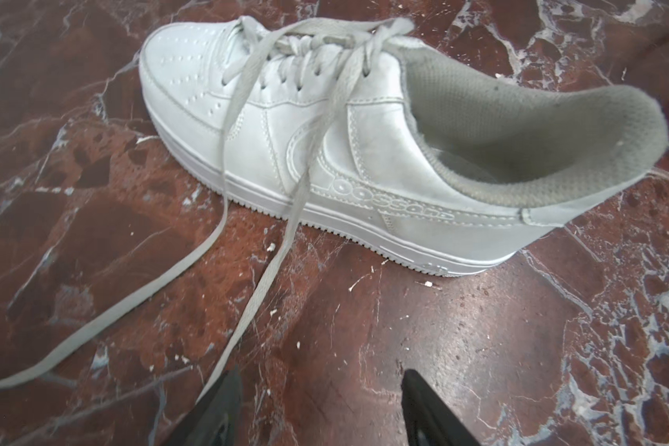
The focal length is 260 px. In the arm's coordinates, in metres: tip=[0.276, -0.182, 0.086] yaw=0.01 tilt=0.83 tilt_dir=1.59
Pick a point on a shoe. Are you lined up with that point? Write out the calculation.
Shoe: pixel (336, 128)
Going straight down, the gripper lands at: (318, 366)
Offset right in the picture ~ 0.009 m
Offset up in the picture ~ 0.104 m
Picture right, in the arm's axes = (cos(yaw), sin(yaw)) = (cos(0.01), sin(0.01)) = (1.000, 0.010)
Picture up, in the arm's axes = (-sin(yaw), cos(yaw)) = (-0.010, 1.000)
Move = offset right * picture right + offset up * picture up = 0.009 * (1.000, 0.010) + 0.104 * (-0.010, 1.000) = (0.008, 0.104) m
Goal = tip + move = (0.276, -0.182) + (0.008, 0.104) = (0.284, -0.078) m
Distance to move = sqrt(0.008**2 + 0.104**2) = 0.104 m
Lined up (within 0.02 m)? 0.104 >= 0.02, so no
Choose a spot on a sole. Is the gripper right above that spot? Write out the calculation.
Sole: pixel (415, 257)
Going straight down, the gripper lands at: (318, 366)
Offset right in the picture ~ 0.061 m
Offset up in the picture ~ 0.060 m
Picture right, in the arm's axes = (cos(yaw), sin(yaw)) = (cos(0.01), sin(0.01)) = (1.000, 0.010)
Picture up, in the arm's axes = (-sin(yaw), cos(yaw)) = (-0.010, 1.000)
Move = offset right * picture right + offset up * picture up = 0.061 * (1.000, 0.010) + 0.060 * (-0.010, 1.000) = (0.060, 0.061) m
Goal = tip + move = (0.276, -0.182) + (0.060, 0.061) = (0.336, -0.121) m
Distance to move = sqrt(0.060**2 + 0.061**2) = 0.086 m
Lined up (within 0.02 m)? 0.086 >= 0.02, so no
